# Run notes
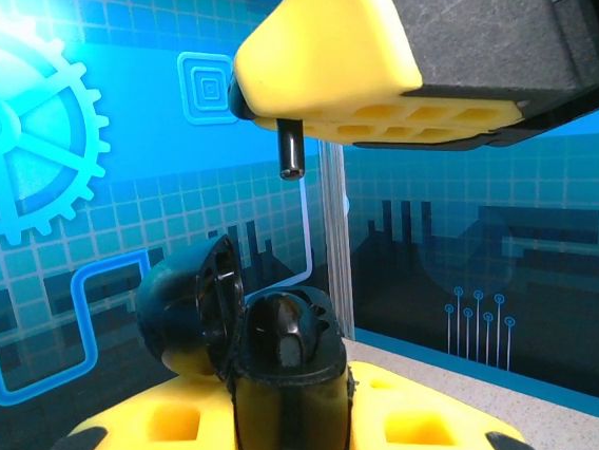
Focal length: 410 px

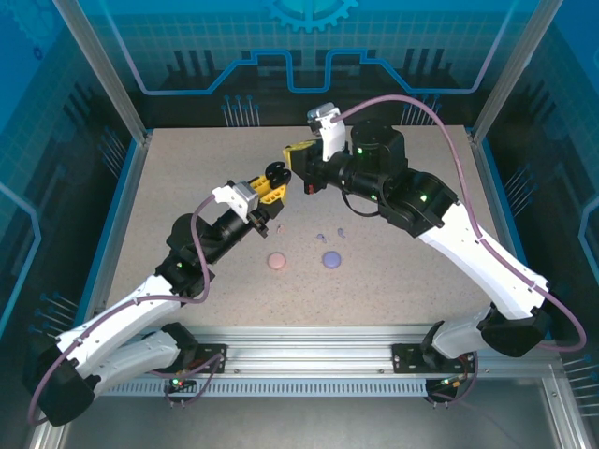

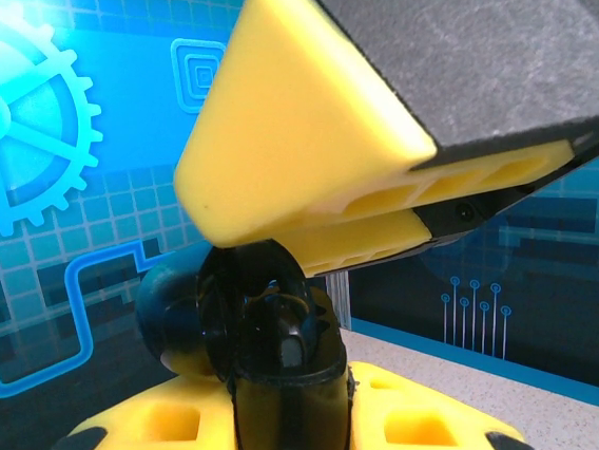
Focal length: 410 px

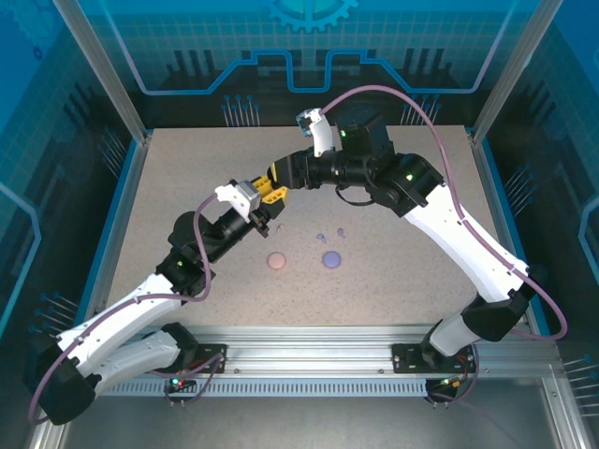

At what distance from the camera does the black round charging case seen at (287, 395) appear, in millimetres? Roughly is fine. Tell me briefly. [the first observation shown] Close to 68mm.
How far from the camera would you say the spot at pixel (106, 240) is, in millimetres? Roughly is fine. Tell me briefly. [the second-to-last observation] Around 587mm.
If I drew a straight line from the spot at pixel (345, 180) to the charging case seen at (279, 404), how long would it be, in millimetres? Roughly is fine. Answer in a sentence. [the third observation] The distance is about 39mm.
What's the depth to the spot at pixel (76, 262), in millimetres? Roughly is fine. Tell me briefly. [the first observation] 558mm or so.
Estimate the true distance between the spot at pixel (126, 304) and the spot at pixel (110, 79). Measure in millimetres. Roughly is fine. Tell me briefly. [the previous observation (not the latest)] Somewhere around 329mm.
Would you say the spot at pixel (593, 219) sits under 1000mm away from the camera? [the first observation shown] yes
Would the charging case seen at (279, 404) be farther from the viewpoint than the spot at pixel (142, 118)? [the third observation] no
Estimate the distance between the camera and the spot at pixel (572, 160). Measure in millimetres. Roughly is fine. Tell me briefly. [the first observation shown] About 617mm from the camera.
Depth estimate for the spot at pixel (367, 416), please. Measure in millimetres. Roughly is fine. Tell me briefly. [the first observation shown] 69mm.
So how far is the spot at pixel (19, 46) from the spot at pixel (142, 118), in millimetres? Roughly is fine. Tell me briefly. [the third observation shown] Around 171mm.
